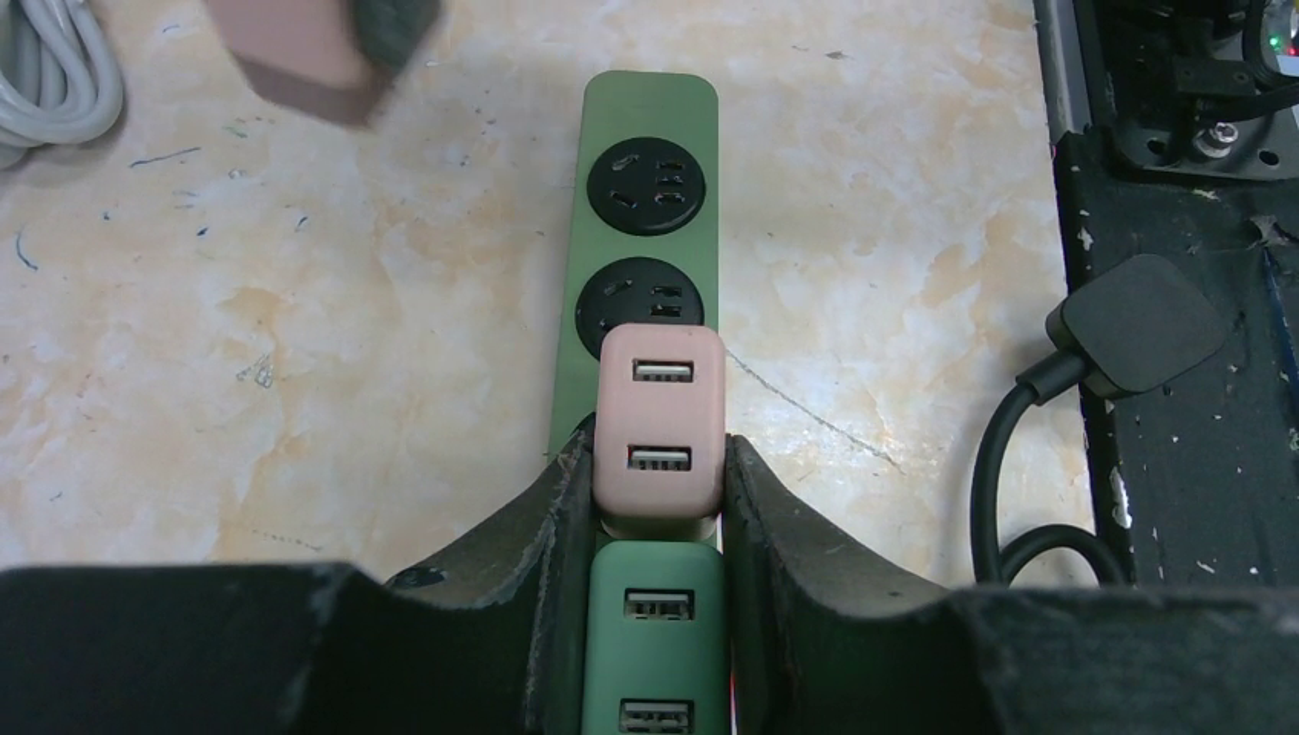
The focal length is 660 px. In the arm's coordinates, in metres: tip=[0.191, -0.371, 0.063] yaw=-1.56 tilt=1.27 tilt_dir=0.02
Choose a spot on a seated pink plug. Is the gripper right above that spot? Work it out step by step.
Seated pink plug: at (659, 421)
Spot straight below the gripper: (660, 453)
Gap right in the picture ≈ 0.000 m
Gap up in the picture ≈ 0.000 m
Picture right, in the arm's axes = (cos(yaw), sin(yaw)) = (cos(-1.56), sin(-1.56)) = (0.011, -1.000)
Picture up, in the arm's axes = (-sin(yaw), cos(yaw)) = (1.000, 0.011)
Move = gap right * picture right + gap up * picture up = 0.000 * (0.011, -1.000) + 0.000 * (1.000, 0.011) = (0.000, 0.000) m
New position = tip + move = (0.191, -0.371) + (0.000, 0.000) = (0.191, -0.371) m
Distance to move = sqrt(0.000^2 + 0.000^2) = 0.000 m
Lined up (within 0.02 m)? 0.000 < 0.02, so yes
